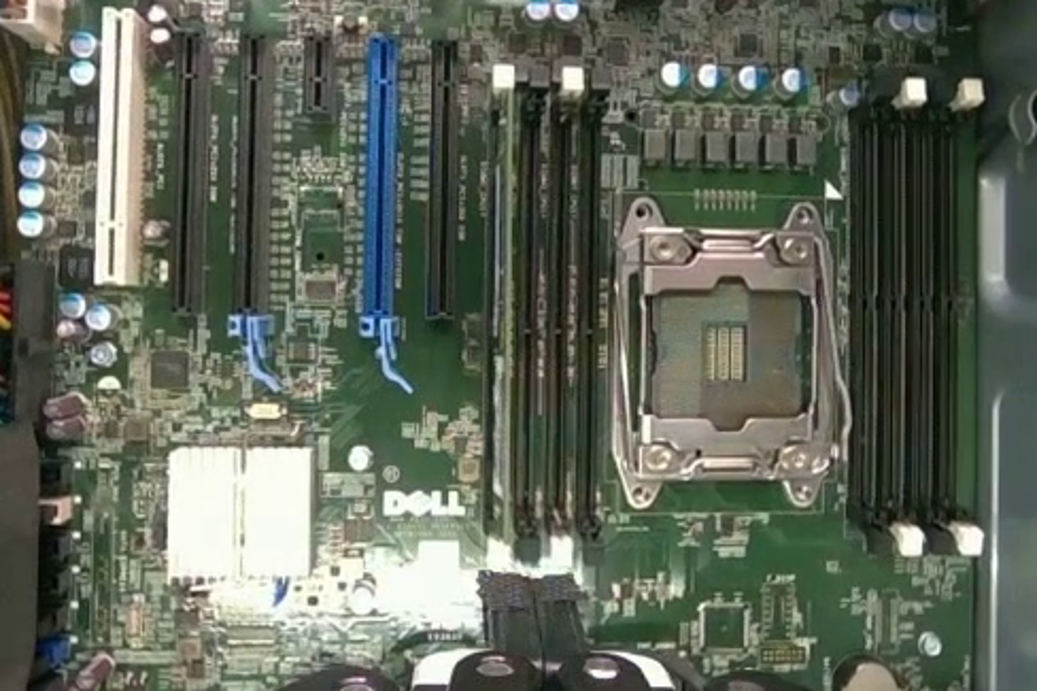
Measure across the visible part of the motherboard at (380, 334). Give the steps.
Physical size ≈ 30.7 cm
Edge pixels: (61, 339), (971, 325)
Apparent size = √((971 - 61)² + (339 - 325)²) = 910 px
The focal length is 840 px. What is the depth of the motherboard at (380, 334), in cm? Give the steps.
Distance = focal length × physical size / apparent size = 840 × 30.7 / 910 = 28.3 cm
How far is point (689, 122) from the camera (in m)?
0.289
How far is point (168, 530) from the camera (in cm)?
26.3
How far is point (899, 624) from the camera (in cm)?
29.1
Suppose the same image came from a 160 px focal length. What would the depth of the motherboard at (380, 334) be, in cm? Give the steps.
Distance = focal length × physical size / apparent size = 160 × 30.7 / 910 = 5.4 cm
